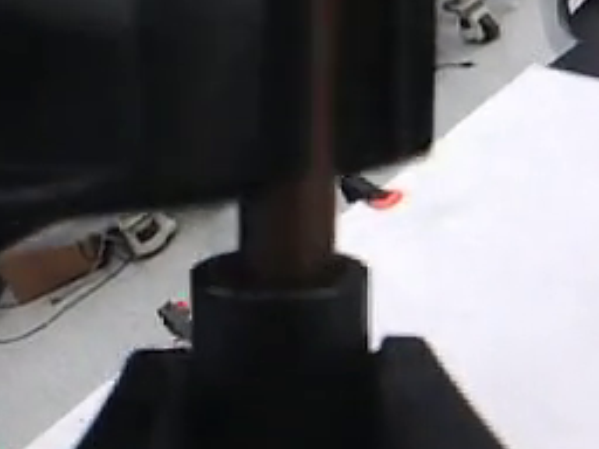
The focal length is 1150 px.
Tell me the distance between the camera and the spot at pixel (583, 295). Answer: approximately 589 millimetres
Estimate the camera's range to the spot at pixel (277, 394). Answer: approximately 106 millimetres
For this photo, is the spot at pixel (90, 300) or the spot at pixel (47, 57) closer to the camera? Answer: the spot at pixel (47, 57)
